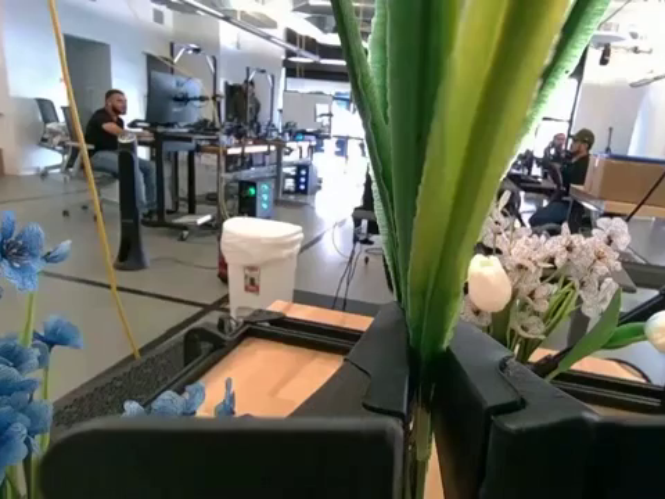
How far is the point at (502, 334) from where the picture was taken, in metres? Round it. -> It's 0.40 metres away.
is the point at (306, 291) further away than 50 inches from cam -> yep
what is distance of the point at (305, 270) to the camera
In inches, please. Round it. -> Around 145 inches.
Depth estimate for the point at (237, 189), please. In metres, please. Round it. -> Somewhere near 5.05 metres.
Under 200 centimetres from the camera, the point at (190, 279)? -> nope
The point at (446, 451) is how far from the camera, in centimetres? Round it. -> I'd estimate 8 centimetres.
